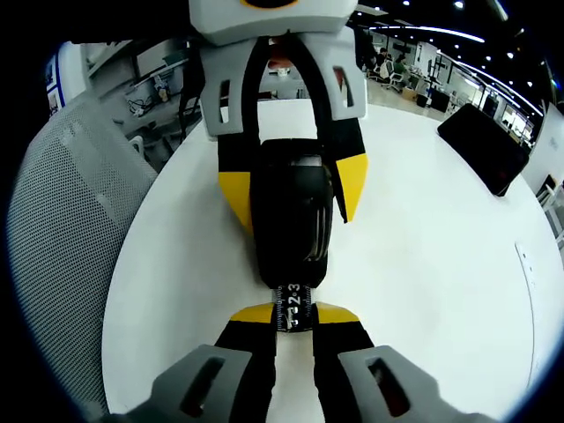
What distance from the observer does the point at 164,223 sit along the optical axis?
177 mm

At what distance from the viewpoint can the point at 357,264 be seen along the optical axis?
0.144m

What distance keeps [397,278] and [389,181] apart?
12.4cm

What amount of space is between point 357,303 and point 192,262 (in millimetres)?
143

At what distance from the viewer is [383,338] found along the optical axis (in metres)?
0.104

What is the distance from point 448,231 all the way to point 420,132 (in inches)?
11.00

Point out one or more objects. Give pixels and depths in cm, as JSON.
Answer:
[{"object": "blade", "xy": [293, 308], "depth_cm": 11.3}]

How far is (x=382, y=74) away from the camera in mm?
3213

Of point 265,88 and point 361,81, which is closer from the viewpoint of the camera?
point 361,81

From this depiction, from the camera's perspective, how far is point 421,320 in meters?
0.106

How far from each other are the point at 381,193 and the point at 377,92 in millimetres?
4166

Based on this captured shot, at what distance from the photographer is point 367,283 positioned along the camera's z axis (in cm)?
13.3

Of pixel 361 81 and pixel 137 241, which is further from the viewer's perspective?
pixel 137 241

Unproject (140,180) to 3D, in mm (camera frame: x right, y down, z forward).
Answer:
(-222, -55, 212)

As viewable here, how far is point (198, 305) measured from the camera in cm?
12.5

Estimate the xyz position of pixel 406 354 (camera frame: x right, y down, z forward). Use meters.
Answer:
(0.090, 0.105, 0.091)

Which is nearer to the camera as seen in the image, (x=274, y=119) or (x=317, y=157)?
(x=317, y=157)

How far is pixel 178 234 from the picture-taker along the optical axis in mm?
167
